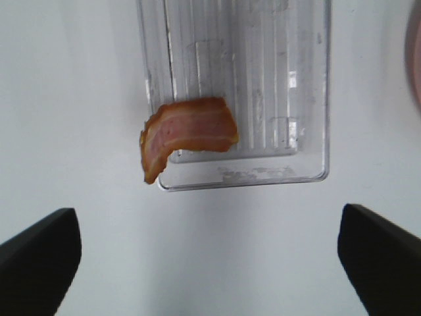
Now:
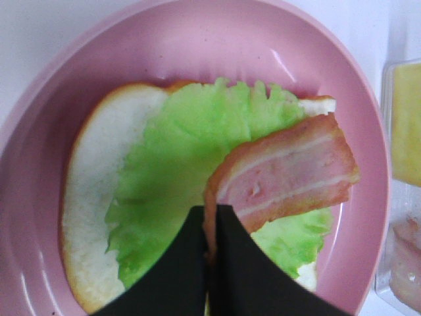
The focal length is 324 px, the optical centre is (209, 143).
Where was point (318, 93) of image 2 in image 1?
out of view
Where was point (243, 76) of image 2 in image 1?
out of view
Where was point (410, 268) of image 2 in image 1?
out of view
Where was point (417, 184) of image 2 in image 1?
out of view
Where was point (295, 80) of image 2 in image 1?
out of view
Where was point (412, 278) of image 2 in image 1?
out of view
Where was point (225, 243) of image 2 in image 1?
on the gripper
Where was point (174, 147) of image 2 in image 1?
out of view
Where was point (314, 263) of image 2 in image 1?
out of view
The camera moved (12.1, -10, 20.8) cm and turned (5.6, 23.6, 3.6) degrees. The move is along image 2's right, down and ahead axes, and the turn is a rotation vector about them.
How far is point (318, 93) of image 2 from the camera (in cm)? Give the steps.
In image 1: out of view, so can't triangulate
Depth ≈ 18.3 cm
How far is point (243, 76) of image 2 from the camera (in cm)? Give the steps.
In image 1: out of view, so can't triangulate
Depth ≈ 16.7 cm
